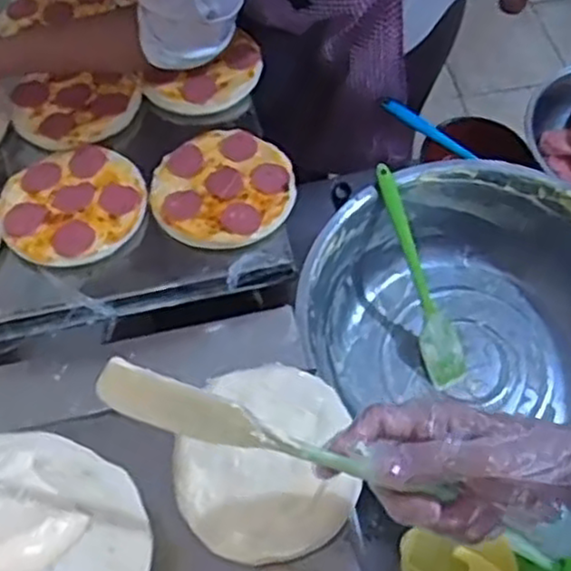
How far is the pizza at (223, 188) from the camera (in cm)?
78.6
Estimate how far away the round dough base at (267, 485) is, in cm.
55.3
